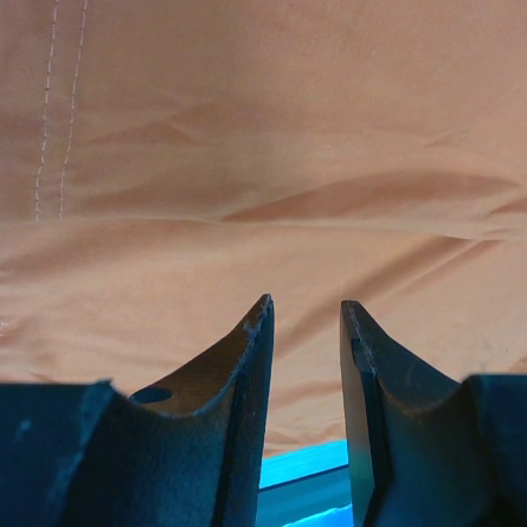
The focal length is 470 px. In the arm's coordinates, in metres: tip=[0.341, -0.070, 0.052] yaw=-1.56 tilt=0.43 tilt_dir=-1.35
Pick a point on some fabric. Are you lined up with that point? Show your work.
Fabric: at (451, 142)
Spot straight below the gripper: (267, 227)
Offset right in the image ~ 0.079 m
Offset up in the image ~ 0.017 m
Image right, in the arm's axes = (cos(yaw), sin(yaw)) = (cos(-1.56), sin(-1.56)) = (0.011, -1.000)
Image up, in the arm's axes = (-sin(yaw), cos(yaw)) = (1.000, 0.011)
Move = offset right * image right + offset up * image up = 0.079 * (0.011, -1.000) + 0.017 * (1.000, 0.011) = (0.018, -0.079) m
Target = tip + move = (0.341, -0.070) + (0.018, -0.079) = (0.359, -0.149) m
Length of the move = sqrt(0.018**2 + (-0.079)**2) = 0.081 m
Lined up (within 0.02 m)? 0.081 >= 0.02, so no
